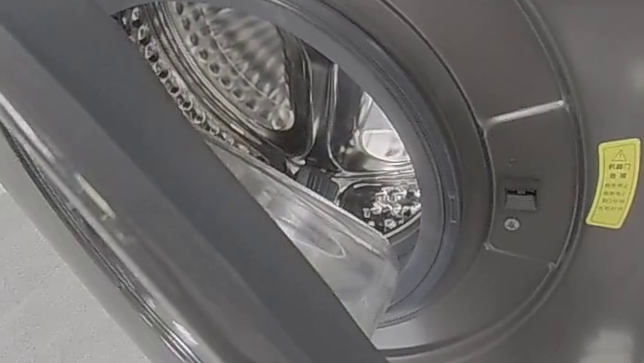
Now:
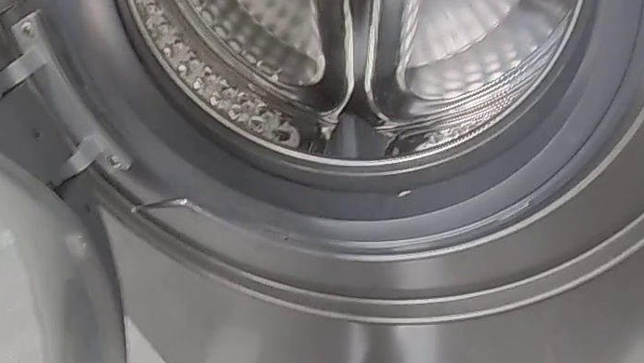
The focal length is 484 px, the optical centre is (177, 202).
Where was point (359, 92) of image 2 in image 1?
[319, 147]
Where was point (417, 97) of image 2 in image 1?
[367, 160]
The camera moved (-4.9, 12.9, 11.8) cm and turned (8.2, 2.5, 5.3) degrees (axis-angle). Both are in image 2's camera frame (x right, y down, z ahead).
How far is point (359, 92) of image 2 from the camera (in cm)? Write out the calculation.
Match in image 1: (319, 147)
Lens distortion: too large to triangulate
Depth ≈ 53.8 cm
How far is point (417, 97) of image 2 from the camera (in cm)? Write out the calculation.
Match in image 1: (367, 160)
Lens distortion: too large to triangulate
Depth ≈ 50.3 cm
